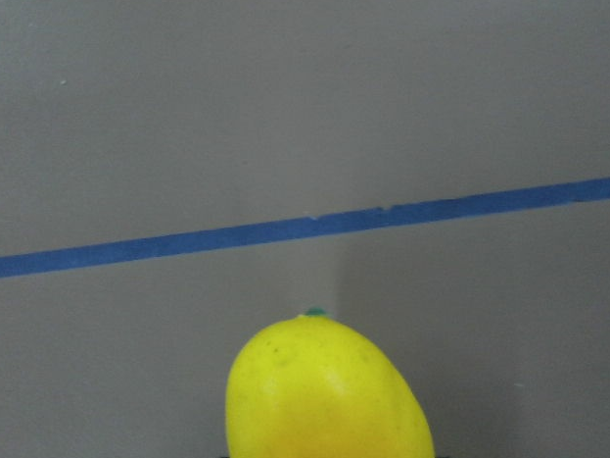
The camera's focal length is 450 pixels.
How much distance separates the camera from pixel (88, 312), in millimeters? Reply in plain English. In camera coordinates, pixel (88, 312) has a depth of 220 mm.
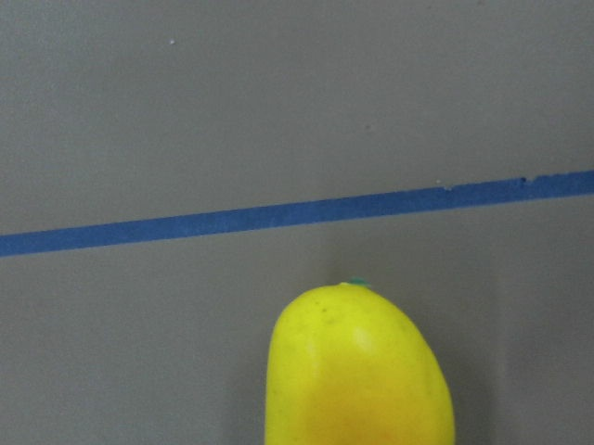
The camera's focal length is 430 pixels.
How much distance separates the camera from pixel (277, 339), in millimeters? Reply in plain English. In camera coordinates, pixel (277, 339) has a depth of 151 mm.
